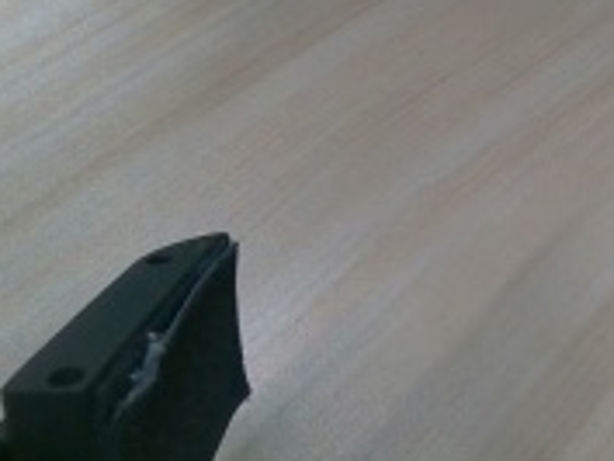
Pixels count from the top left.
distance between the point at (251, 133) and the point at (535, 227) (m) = 0.059
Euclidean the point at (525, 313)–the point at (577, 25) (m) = 0.081
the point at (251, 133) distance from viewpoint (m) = 0.153
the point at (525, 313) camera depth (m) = 0.136
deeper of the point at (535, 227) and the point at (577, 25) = point at (577, 25)
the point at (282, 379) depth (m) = 0.128
